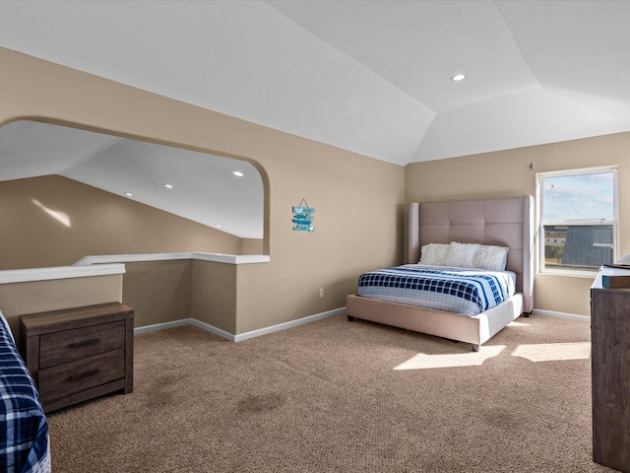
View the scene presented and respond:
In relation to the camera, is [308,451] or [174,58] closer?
[308,451]

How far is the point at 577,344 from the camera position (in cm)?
341

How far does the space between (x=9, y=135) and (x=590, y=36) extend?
5.01 meters

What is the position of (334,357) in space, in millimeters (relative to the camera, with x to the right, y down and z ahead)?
(172, 1080, 3102)

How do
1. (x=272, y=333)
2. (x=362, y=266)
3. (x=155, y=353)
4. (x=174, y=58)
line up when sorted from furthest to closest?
(x=362, y=266)
(x=272, y=333)
(x=155, y=353)
(x=174, y=58)

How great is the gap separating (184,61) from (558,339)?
436cm

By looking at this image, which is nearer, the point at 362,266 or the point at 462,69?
the point at 462,69

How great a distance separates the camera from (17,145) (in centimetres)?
402

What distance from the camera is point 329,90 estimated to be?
3.51m

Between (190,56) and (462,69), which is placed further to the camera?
(462,69)

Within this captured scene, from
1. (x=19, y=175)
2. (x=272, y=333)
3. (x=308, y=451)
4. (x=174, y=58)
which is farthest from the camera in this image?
(x=19, y=175)

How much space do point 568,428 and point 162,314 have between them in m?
3.79

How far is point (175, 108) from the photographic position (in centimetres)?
302

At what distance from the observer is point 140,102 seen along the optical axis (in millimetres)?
2803

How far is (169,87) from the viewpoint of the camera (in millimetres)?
2877

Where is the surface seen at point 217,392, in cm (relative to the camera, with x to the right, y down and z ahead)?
(-69, 110, 243)

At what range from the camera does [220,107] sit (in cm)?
328

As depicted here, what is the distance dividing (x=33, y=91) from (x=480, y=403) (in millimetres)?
3617

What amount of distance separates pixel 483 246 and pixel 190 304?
12.7 ft

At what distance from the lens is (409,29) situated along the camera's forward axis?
2633 mm

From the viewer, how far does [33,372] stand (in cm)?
201

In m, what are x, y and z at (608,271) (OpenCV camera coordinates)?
(1.72, 0.20, 2.03)

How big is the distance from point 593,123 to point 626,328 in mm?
3474
